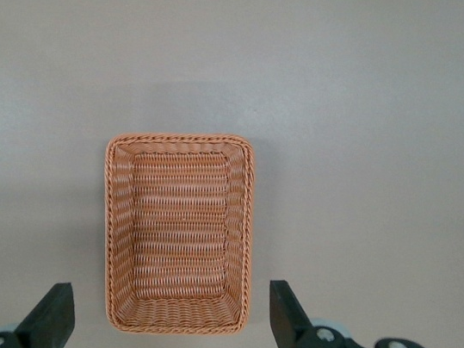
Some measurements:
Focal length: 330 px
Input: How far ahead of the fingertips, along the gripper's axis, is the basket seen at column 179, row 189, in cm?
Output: The basket seen at column 179, row 189 is 44 centimetres ahead.
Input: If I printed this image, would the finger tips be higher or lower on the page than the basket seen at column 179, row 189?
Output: The finger tips are lower in the image.
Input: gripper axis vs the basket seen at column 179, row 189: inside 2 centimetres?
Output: no
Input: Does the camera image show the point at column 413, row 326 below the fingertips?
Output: Yes.
